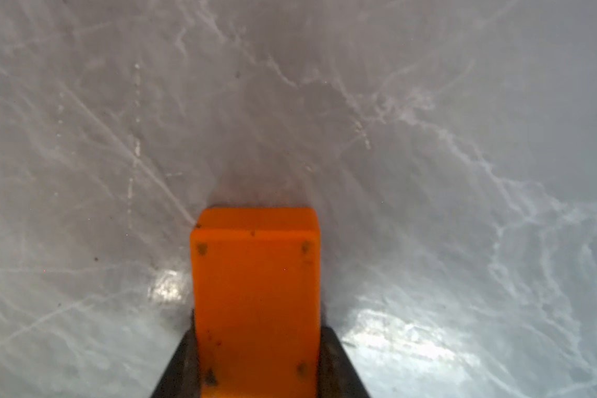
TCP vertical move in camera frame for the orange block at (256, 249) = up
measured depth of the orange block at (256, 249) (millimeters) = 76
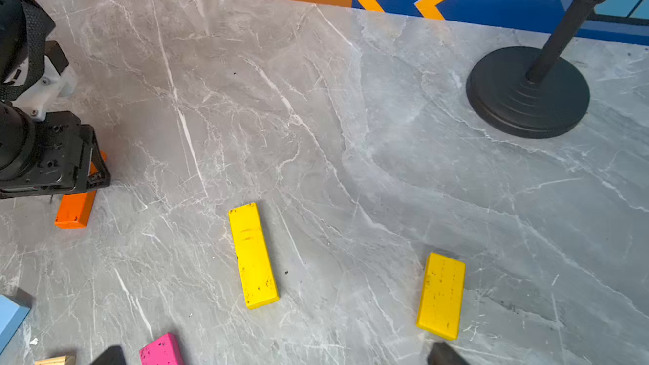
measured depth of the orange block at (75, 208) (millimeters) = 360
